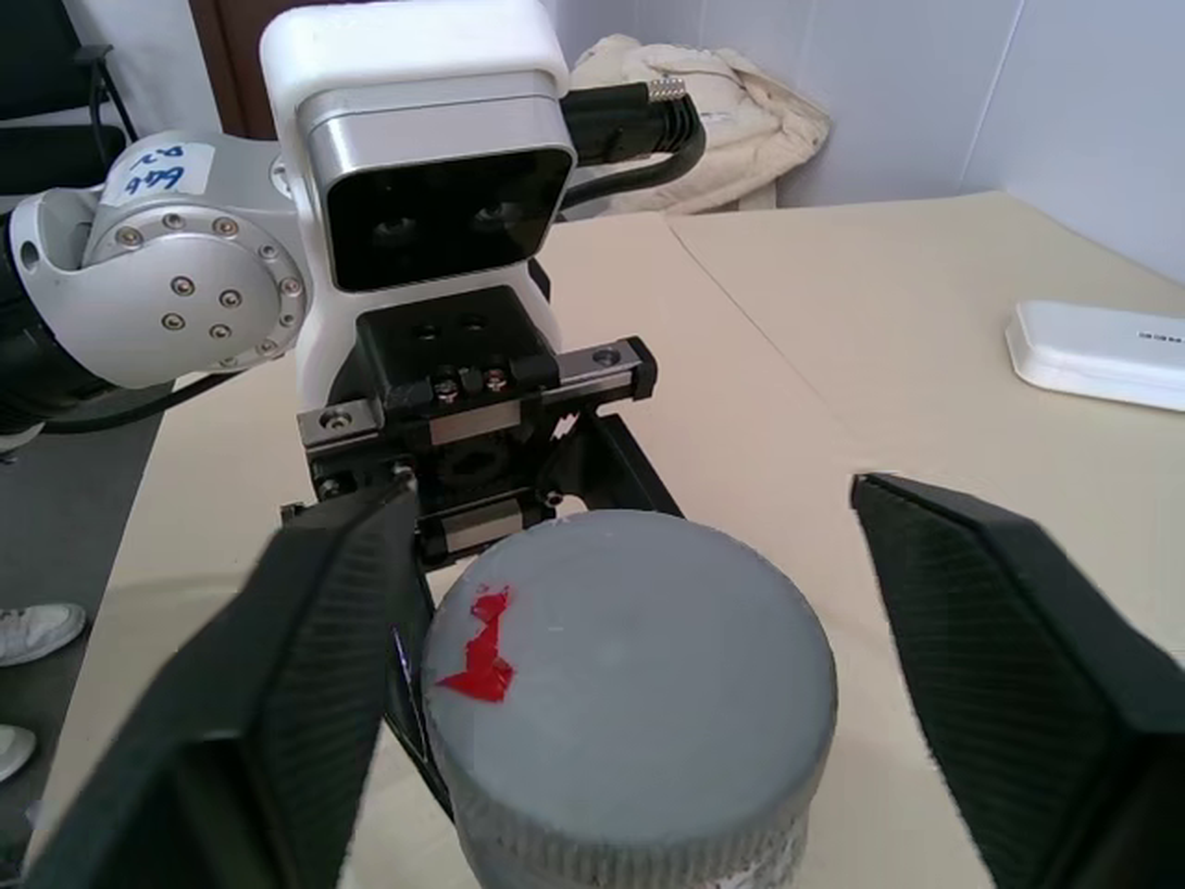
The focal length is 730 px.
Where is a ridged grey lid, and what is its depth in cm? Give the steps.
Location: (630, 695)
Opposite edges: (423, 699), (837, 699)
Size in pixels = 837 - 423 = 414 px
Physical size ~ 4.8 cm
Depth = focal length * physical size / size in pixels = 730 * 4.8 / 414 = 8.5 cm
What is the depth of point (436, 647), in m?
0.089
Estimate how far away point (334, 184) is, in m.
0.104
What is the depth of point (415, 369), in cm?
14.2
